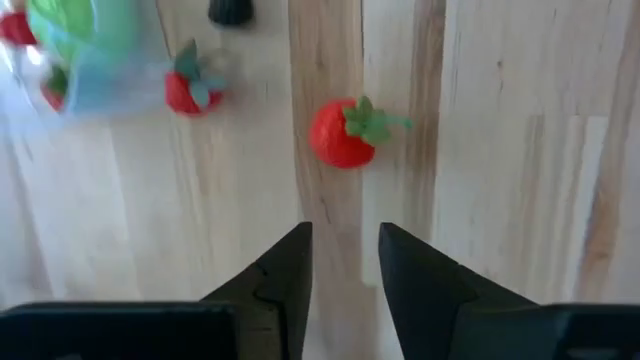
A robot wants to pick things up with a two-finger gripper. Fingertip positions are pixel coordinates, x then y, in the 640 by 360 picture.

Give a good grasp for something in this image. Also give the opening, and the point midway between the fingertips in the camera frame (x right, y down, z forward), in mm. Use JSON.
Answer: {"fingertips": [[163, 61], [246, 104]], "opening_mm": 59, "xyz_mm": [-73, -62, 200]}

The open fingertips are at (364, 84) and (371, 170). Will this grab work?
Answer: Yes

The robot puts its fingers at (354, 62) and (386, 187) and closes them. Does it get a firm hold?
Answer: Yes

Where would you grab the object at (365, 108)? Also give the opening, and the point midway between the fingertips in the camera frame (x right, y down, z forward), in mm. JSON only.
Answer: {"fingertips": [[312, 95], [386, 166]], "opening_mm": 60, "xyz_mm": [16, -30, 189]}

